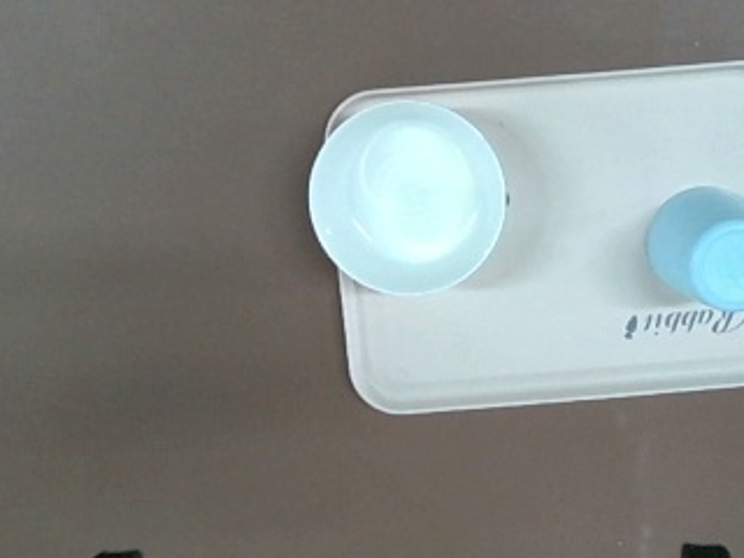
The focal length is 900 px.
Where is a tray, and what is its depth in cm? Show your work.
Location: (563, 317)
Endpoints: (557, 78), (581, 398)
Size in pixels = sqrt((581 - 557)**2 + (398 - 78)**2) = 321 px
Real size ~ 21.8 cm
Distance = focal length * real size / size in pixels = 900 * 21.8 / 321 = 61.1 cm
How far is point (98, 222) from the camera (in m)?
0.60
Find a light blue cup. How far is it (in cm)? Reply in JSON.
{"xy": [712, 249], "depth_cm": 51.5}
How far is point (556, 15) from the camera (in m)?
0.58
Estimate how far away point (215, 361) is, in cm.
61.4
